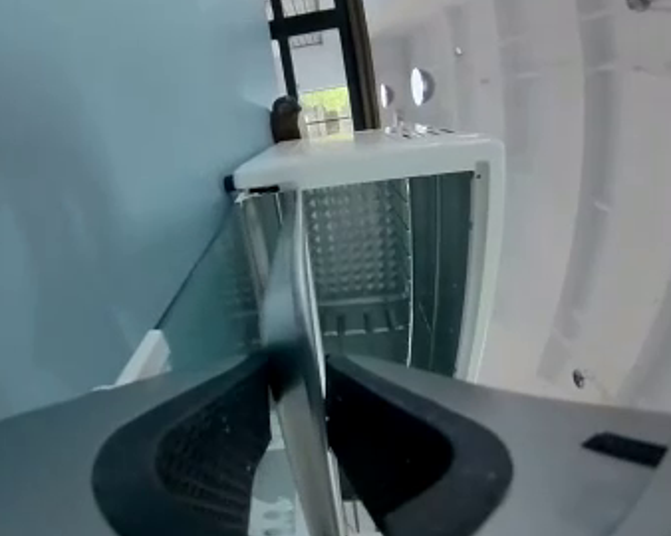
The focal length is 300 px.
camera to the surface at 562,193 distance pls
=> 3215 millimeters
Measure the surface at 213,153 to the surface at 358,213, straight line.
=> 320 millimeters
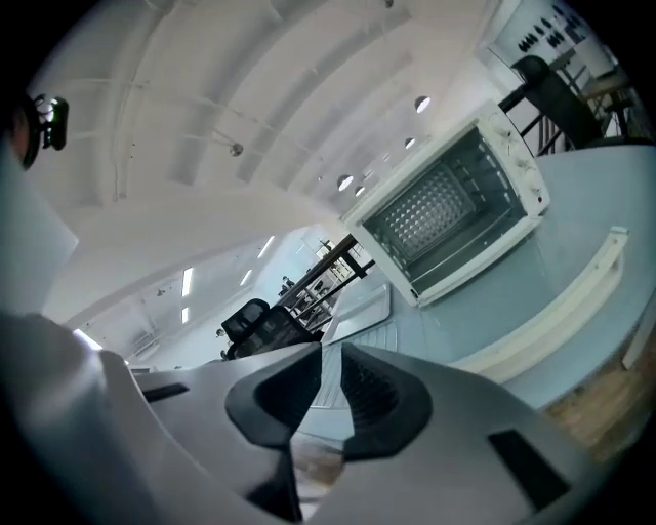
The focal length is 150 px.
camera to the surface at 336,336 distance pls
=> 556 millimeters
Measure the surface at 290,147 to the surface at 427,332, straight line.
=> 4252 millimeters
